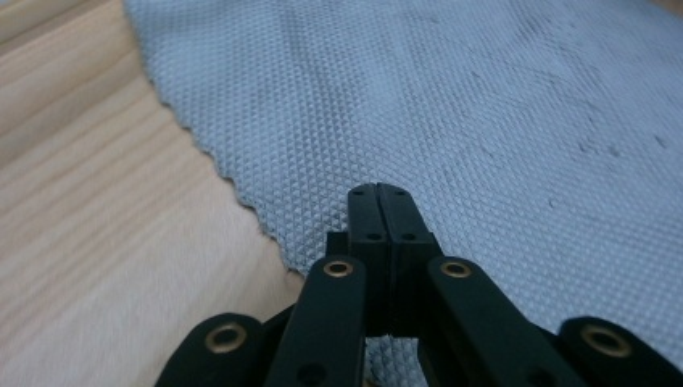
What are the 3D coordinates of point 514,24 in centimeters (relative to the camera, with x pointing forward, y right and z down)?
(17.0, 8.5, -8.3)

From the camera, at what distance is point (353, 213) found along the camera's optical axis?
85 mm

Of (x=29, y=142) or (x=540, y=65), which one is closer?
(x=29, y=142)

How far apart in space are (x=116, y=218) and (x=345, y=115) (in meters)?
0.08

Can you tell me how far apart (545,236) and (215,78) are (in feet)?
0.41

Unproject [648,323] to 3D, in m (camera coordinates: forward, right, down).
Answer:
(0.098, 0.087, 0.037)

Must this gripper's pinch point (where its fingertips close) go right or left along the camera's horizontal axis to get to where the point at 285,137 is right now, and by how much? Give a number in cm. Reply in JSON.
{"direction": "left", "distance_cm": 2.7}

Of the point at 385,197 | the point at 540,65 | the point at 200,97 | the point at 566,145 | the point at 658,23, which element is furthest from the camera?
the point at 658,23

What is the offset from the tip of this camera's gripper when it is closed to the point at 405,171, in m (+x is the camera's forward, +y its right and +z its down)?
(0.001, 0.011, -0.015)

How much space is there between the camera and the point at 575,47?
0.551ft

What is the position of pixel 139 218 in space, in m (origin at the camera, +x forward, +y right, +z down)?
(0.110, -0.064, 0.008)

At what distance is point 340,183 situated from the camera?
104 millimetres

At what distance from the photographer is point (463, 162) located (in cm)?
12.3

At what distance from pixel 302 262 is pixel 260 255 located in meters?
0.02

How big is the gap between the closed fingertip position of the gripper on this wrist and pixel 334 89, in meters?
0.05

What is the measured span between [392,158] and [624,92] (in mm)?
127

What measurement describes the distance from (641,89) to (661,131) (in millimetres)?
27

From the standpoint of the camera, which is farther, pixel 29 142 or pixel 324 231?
pixel 29 142

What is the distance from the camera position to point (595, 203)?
124 millimetres

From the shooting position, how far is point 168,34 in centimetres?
13.1

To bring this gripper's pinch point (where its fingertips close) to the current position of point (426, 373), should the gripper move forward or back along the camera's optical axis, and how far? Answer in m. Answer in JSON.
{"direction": "back", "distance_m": 0.042}

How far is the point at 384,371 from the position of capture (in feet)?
0.28

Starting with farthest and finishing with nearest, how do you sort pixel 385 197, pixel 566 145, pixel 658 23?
pixel 658 23, pixel 566 145, pixel 385 197

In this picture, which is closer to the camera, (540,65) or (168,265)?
(168,265)

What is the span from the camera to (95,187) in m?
0.11

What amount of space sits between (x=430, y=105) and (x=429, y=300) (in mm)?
89

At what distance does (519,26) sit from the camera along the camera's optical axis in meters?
0.17
